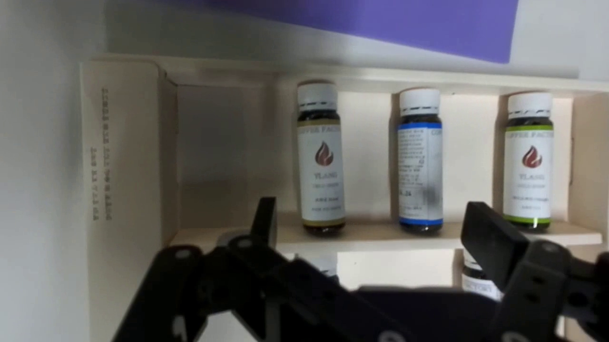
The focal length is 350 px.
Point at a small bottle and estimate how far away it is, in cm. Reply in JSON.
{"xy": [529, 131], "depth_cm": 19.7}
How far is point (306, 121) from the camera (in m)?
0.18
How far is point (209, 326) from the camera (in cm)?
19.3
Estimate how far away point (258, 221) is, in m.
0.13
